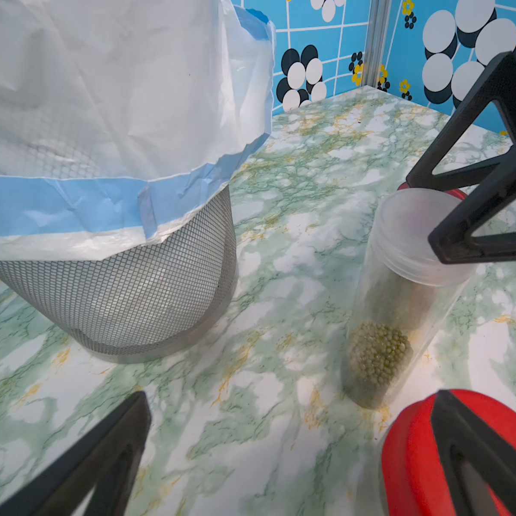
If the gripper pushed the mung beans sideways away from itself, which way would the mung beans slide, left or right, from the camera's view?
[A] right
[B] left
A

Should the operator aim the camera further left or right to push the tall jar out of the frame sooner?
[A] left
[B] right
A

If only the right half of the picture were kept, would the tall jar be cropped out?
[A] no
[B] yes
A

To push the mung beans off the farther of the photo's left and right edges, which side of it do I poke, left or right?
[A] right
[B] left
A

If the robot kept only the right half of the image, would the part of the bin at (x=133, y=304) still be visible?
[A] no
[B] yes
A

